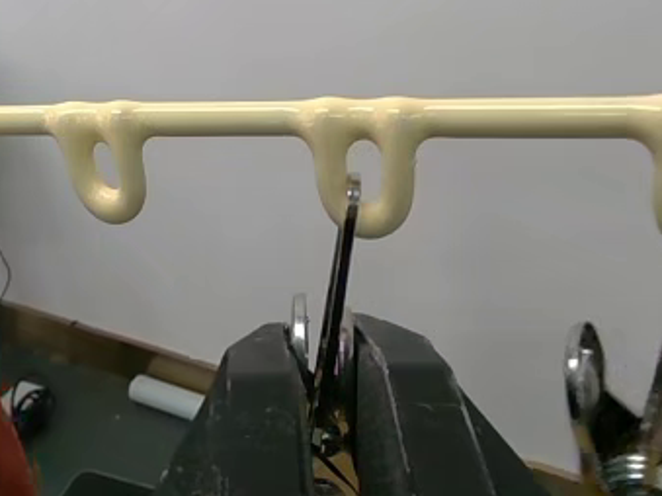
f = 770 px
Prompt: Report the depth value at pixel 262,375. [centimeters]
Response: Around 8.2 cm.

Prompt: Of pixel 204,459 and pixel 360,366, which one is farther from the camera?
Response: Pixel 360,366 lies farther out.

Prompt: distance pixel 262,375 and pixel 204,459
[centimeters]
Response: approx 1.3 cm

Prompt: Let me know the depth of pixel 202,452. [centimeters]
Response: 7.3 cm or so.

Prompt: What's the range from the camera to pixel 229,373? [centimeters]
Response: The camera is 8.3 cm from pixel 229,373.

Prompt: please estimate depth for pixel 342,356
[centimeters]
Response: Its depth is about 9.7 cm.

